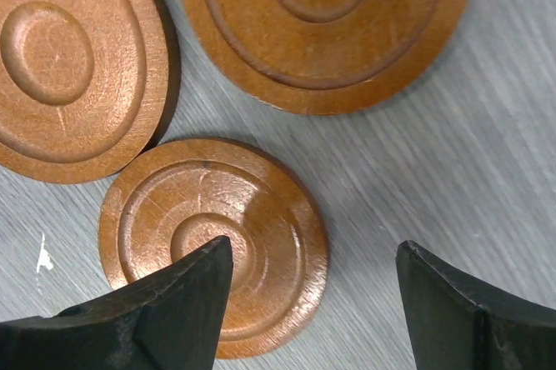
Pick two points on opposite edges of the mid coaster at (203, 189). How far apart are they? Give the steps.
True size ≈ 10.8 cm
Opposite edges: (119, 174), (317, 304)
Size in pixels = √((317 − 119)² + (304 − 174)²) = 237 px
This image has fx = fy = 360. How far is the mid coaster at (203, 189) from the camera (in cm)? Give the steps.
Distance = focal length × true size ÷ size in pixels = 360 × 10.8 ÷ 237 = 16.4 cm
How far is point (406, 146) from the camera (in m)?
0.15
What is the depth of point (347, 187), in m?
0.16
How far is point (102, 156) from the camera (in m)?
0.16
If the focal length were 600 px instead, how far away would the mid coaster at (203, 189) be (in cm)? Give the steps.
Distance = focal length × true size ÷ size in pixels = 600 × 10.8 ÷ 237 = 27.3 cm
